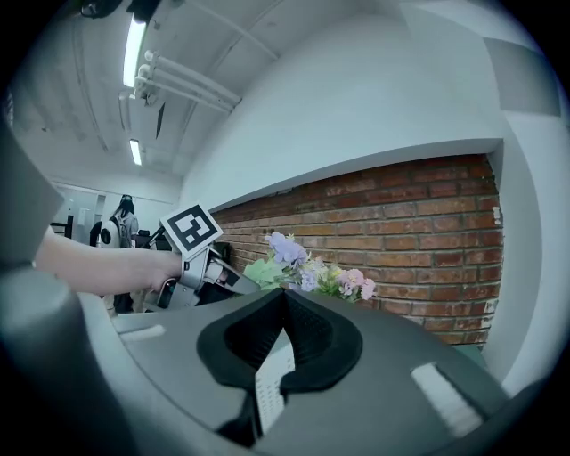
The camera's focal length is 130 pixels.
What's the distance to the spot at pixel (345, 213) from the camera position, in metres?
Approximately 0.532 metres.

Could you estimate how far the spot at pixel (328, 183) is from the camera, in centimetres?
Approximately 59.5 centimetres.

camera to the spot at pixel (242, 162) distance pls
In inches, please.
Approximately 35.4 inches.

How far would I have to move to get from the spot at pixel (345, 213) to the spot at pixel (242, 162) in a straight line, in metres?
Approximately 0.774 metres.

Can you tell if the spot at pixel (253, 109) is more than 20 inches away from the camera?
Yes.

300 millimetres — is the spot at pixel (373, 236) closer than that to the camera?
No.

